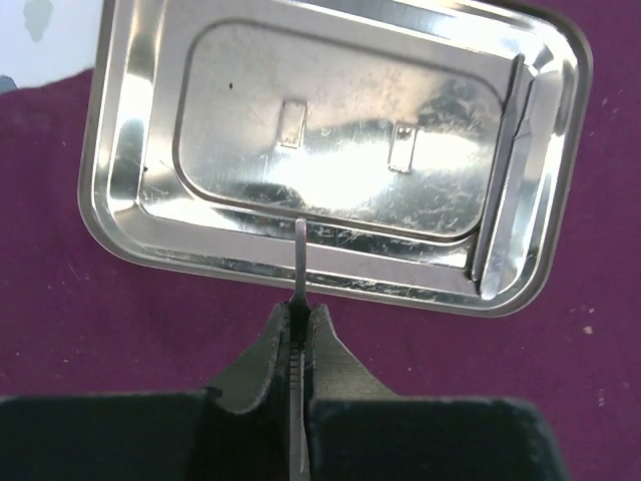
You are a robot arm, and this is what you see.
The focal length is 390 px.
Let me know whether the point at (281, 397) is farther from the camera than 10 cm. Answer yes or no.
no
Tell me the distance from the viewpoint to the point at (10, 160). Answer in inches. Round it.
7 in
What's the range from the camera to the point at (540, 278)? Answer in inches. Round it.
9 in
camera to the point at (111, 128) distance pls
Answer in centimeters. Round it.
19 cm
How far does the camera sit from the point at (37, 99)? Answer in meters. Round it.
0.19 m
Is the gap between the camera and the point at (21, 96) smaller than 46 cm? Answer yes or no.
yes
